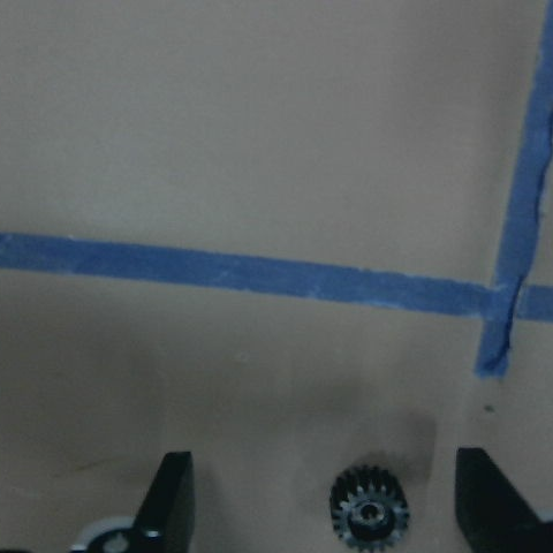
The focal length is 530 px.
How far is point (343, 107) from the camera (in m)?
0.132
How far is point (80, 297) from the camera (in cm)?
14.2
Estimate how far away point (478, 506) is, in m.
0.133
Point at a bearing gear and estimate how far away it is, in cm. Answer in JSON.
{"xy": [368, 506], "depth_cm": 15.3}
